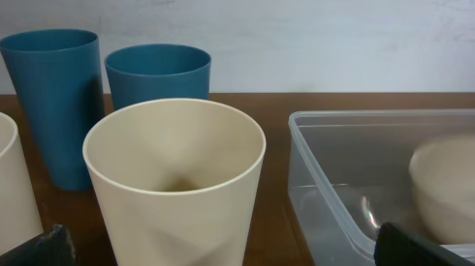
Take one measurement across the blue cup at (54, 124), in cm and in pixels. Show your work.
Physical size ≈ 17.8 cm
Endpoints: (47, 30), (60, 188)
Size in pixels = √((60 - 47)² + (188 - 30)²) = 159 px
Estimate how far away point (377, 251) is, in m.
0.10
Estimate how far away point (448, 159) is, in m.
0.36
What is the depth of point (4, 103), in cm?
56.4
